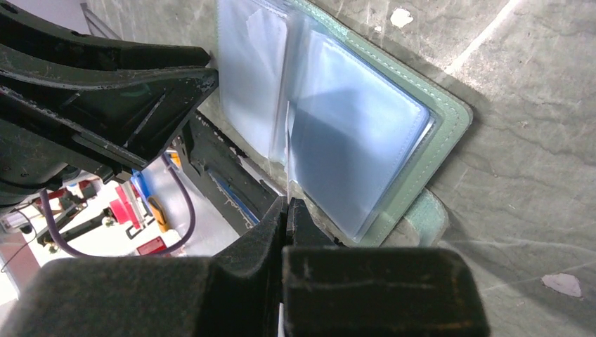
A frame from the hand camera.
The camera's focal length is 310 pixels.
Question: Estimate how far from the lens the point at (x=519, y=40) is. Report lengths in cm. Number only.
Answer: 8.5

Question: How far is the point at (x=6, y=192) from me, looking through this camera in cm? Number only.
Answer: 18.3

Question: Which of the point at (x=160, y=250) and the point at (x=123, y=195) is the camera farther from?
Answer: point at (x=123, y=195)

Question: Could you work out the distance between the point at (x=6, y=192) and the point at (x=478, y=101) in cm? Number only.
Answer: 25.4

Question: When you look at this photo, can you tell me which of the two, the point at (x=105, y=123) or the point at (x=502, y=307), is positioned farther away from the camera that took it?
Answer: point at (x=105, y=123)

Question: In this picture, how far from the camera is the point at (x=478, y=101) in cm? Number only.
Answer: 9.9

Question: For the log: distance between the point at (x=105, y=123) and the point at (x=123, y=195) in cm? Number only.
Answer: 128.4

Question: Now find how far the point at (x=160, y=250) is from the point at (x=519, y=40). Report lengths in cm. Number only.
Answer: 67.8

